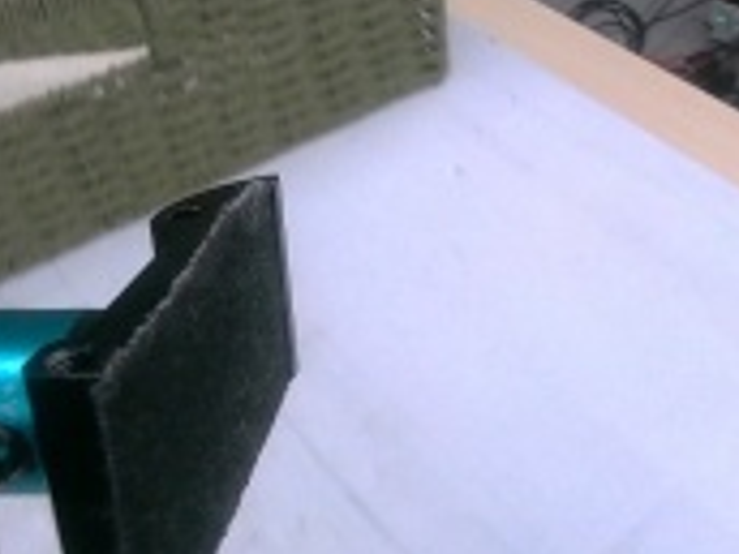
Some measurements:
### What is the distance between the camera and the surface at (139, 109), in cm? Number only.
41.8

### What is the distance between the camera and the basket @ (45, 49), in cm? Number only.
38.2

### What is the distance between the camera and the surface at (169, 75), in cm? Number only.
41.6

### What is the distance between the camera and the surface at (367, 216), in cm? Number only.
43.4

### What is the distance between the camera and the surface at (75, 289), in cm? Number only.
42.0

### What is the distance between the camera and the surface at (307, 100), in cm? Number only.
46.2

